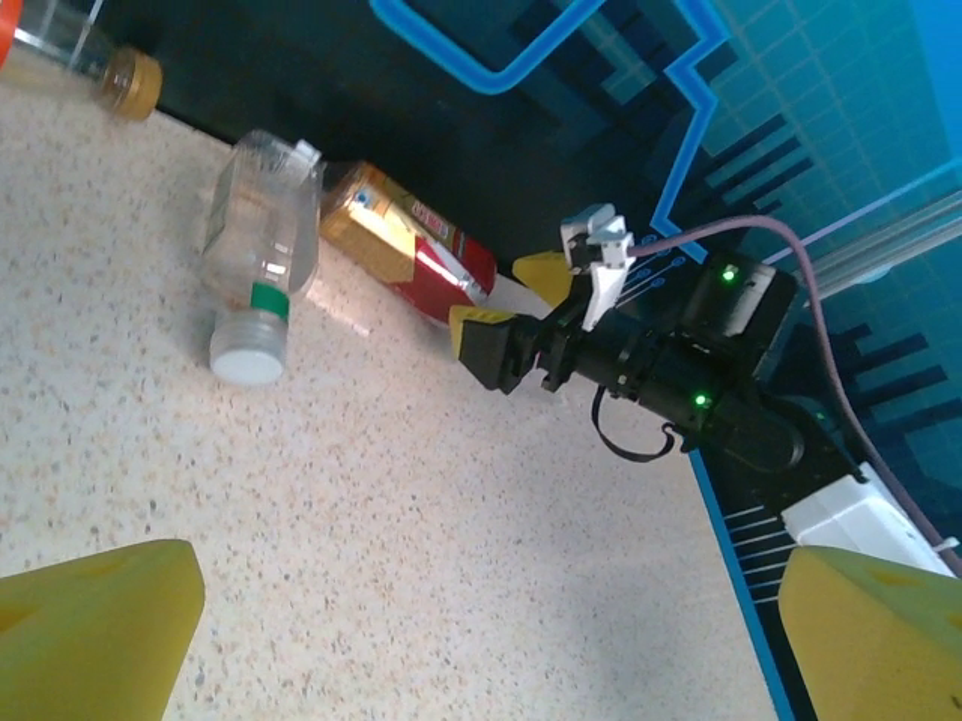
If the orange bottle seen at (53, 42) were pushed a little toward the right edge of the frame, would it get farther from the centre?
A: yes
B: no
Answer:
B: no
In a y-up frame laid over the photo, is the y component of the offset vector from the red-and-gold bottle seen at (403, 242) toward the orange bottle seen at (53, 42) positive or negative?
A: negative
B: positive
Answer:
B: positive
When the gripper slides sideways to push the red-and-gold bottle seen at (403, 242), which side of the gripper leads, right or left, from the camera's view?
A: right
B: left
Answer:
B: left
If the orange bottle seen at (53, 42) were slid straight up to the top edge of the photo, would it still be in the left half?
A: no
B: yes
Answer:
B: yes
As the camera sees it, are both 'the gripper isn't right of the red-and-gold bottle seen at (403, 242)' and 'the red-and-gold bottle seen at (403, 242) isn't left of the gripper' true?
A: yes
B: no
Answer:
B: no
Cropping slivers off the image's lower edge, which object is lost sooner, the orange bottle seen at (53, 42) or the red-and-gold bottle seen at (403, 242)?
A: the orange bottle
B: the red-and-gold bottle
Answer:
B: the red-and-gold bottle
